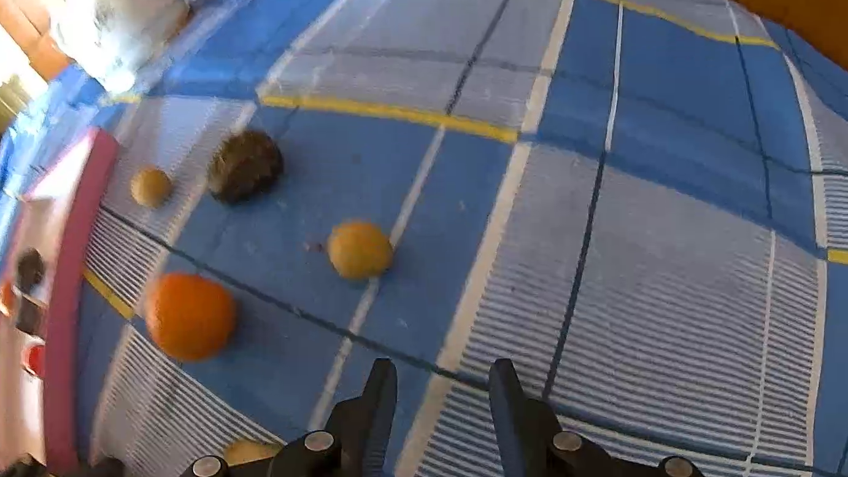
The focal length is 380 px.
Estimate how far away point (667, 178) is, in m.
0.148
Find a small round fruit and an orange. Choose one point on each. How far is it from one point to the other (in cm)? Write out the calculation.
Small round fruit: at (359, 251), depth ≈ 14.0 cm
Orange: at (189, 309), depth ≈ 12.5 cm
Difference across the image ≈ 7.2 cm
Depth difference = 14.0 - 12.5 = 1.5 cm
Distance = sqrt(difference across the image^2 + depth difference^2) = sqrt(7.2^2 + 1.5^2) = 7.4 cm
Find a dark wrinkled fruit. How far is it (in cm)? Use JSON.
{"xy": [246, 165], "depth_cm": 16.3}
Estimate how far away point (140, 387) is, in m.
0.147
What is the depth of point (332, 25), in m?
0.227
